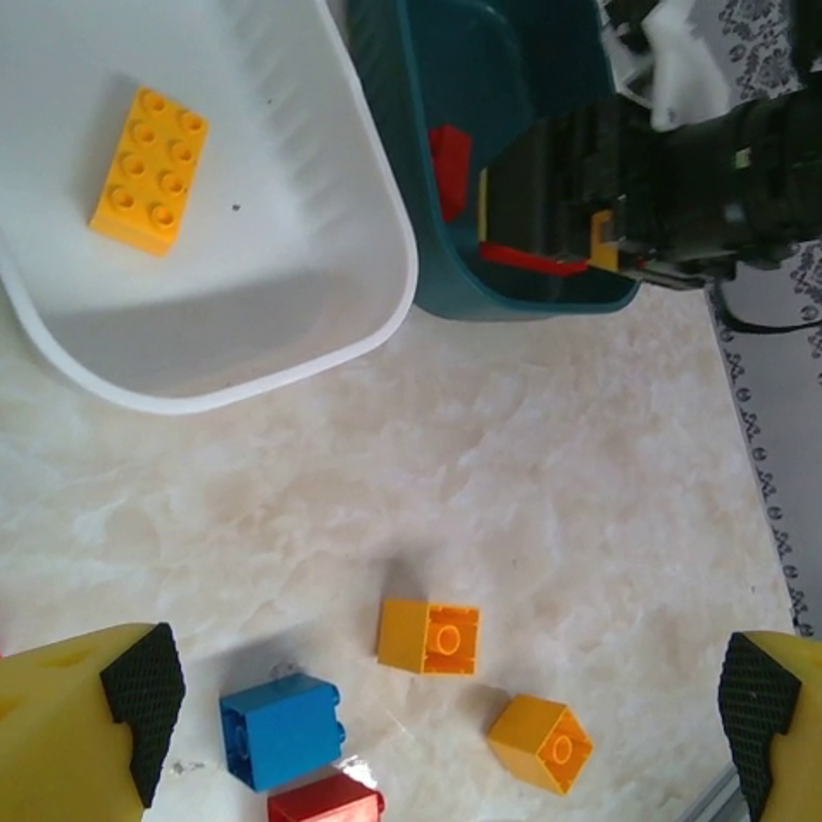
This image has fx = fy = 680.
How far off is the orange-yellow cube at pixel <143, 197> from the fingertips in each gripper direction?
Left 0.128 m, up 0.030 m and forward 0.221 m.
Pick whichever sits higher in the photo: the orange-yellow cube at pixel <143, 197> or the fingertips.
The orange-yellow cube at pixel <143, 197>.
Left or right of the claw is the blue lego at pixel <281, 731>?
Left.
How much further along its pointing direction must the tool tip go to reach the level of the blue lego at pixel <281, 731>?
0.117 m.
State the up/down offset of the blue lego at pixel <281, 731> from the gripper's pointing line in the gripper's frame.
Down 0.161 m.
